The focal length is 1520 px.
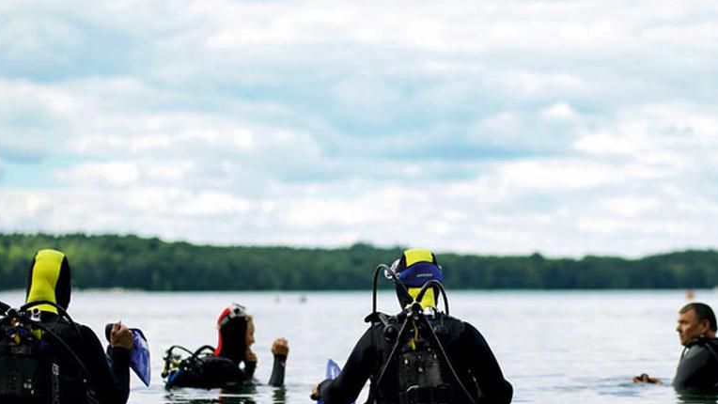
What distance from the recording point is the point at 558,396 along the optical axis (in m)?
24.2

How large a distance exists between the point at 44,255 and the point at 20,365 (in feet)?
3.92

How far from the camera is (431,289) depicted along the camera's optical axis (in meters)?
14.7

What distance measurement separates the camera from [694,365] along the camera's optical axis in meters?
22.5

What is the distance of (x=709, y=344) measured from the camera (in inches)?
884

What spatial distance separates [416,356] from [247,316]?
11218 millimetres

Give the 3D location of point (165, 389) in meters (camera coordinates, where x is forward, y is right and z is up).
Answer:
(25.38, -3.23, -3.14)

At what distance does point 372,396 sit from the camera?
15.1m

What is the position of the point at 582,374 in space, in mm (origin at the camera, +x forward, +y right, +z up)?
(30883, 4572, -3532)

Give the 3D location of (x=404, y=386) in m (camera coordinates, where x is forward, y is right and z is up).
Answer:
(14.57, 0.44, -1.78)

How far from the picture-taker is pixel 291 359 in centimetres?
3973

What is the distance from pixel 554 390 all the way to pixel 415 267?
450 inches

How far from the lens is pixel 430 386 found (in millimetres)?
14502

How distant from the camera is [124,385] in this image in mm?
15270

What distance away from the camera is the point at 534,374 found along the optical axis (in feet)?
102
